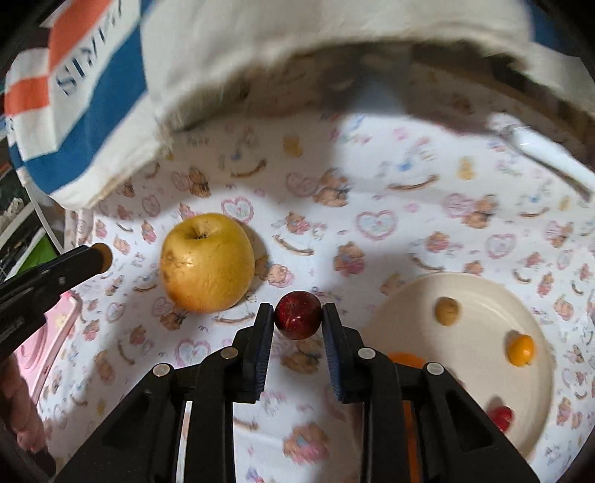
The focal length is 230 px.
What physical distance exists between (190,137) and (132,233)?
19.4cm

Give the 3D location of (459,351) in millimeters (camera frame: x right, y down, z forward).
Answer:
(132, 82, 138)

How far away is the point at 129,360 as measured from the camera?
157mm

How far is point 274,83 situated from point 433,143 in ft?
0.66

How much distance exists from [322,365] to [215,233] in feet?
0.44

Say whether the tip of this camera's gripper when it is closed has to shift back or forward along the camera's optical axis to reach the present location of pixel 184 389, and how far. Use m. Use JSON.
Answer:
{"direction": "back", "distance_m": 0.068}

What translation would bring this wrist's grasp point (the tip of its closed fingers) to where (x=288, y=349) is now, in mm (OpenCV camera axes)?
(-9, 42, 39)

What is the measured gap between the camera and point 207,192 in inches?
8.35

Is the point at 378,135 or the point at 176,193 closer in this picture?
the point at 378,135

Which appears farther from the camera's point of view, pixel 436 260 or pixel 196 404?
pixel 436 260

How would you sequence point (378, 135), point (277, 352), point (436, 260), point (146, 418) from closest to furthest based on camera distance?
point (146, 418)
point (378, 135)
point (277, 352)
point (436, 260)

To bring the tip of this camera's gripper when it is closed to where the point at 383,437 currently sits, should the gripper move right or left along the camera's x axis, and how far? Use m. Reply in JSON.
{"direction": "right", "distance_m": 0.020}

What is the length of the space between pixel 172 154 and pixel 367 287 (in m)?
0.23

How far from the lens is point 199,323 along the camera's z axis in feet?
0.63

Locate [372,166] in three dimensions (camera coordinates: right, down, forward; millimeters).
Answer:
(54, -61, 151)

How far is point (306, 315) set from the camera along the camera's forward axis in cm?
11.2

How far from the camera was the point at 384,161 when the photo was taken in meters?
0.14

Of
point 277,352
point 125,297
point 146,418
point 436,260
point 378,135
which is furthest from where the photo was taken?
point 125,297

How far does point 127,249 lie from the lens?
285mm

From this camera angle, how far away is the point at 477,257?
0.17m

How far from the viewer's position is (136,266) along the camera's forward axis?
257mm

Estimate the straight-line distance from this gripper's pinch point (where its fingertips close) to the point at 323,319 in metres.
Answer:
0.02

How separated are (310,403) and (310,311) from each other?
0.261 ft

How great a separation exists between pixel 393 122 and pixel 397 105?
0.070 ft

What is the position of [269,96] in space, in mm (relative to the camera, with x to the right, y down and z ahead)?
(-33, -179, 220)

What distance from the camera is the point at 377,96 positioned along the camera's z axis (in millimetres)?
130

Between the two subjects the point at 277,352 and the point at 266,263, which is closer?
the point at 277,352
